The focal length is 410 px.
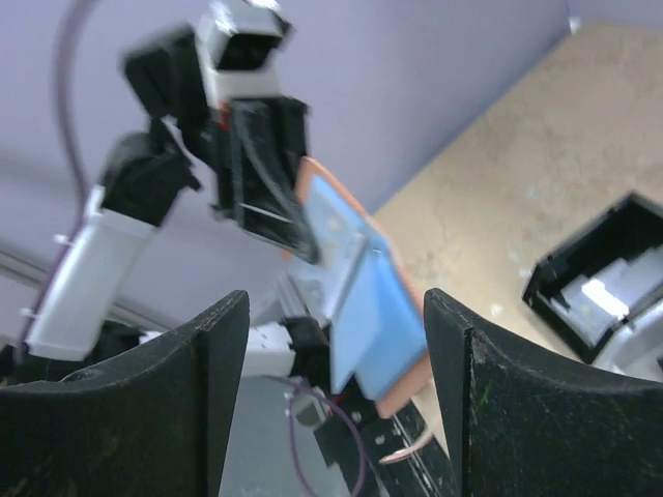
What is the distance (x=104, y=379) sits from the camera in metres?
0.070

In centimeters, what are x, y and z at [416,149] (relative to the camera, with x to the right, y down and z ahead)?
(16.1, -21.4, 83.5)

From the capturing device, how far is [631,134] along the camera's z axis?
60.7cm

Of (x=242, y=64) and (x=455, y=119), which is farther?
(x=455, y=119)

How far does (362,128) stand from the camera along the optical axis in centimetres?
76.2

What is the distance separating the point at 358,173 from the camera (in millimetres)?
812

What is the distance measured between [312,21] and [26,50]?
1.279 feet

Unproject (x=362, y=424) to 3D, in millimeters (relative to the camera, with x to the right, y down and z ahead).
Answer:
(36, 259, 617)

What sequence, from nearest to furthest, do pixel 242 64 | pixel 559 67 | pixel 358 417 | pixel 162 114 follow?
pixel 242 64
pixel 162 114
pixel 358 417
pixel 559 67

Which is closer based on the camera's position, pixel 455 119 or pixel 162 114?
pixel 162 114

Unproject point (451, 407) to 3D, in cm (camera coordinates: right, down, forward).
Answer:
(3.2, 4.3, 11.4)

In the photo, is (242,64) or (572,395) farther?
(242,64)

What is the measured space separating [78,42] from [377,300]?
56.1cm

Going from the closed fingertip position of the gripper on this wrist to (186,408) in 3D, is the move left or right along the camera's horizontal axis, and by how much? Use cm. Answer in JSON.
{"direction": "left", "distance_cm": 3.2}

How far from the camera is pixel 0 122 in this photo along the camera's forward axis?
541 mm

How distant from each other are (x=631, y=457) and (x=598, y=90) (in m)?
0.807

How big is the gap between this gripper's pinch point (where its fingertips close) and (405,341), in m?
0.095

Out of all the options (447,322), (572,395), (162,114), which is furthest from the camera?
(162,114)

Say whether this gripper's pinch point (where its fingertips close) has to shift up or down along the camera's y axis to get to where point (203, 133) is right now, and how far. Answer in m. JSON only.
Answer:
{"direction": "up", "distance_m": 0.119}

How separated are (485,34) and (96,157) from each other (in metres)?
0.714

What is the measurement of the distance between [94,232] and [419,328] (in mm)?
305

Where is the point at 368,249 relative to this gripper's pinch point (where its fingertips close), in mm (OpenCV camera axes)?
(19, -19, 94)

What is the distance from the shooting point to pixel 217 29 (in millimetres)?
266

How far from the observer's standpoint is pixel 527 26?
78.7 centimetres

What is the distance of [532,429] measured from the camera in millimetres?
66

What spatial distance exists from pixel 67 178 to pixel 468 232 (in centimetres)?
64.2

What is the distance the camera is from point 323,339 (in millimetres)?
604
